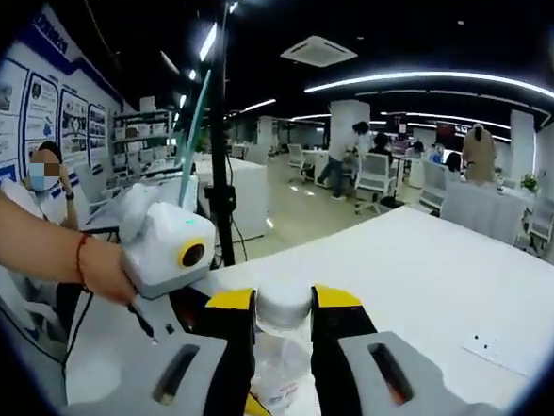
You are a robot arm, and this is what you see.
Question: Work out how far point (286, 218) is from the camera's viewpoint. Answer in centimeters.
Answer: Point (286, 218) appears at a camera distance of 267.3 centimeters.

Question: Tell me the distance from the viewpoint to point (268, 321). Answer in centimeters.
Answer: The estimated depth of point (268, 321) from the camera is 10.5 centimeters.

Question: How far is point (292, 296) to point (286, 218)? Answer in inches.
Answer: From point (292, 296) to point (286, 218) it is 101.3 inches.

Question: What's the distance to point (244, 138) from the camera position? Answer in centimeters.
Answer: The range from the camera to point (244, 138) is 513.5 centimeters.

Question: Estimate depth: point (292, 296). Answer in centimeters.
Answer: The range from the camera to point (292, 296) is 10.4 centimeters.

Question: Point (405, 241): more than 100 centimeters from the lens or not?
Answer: no

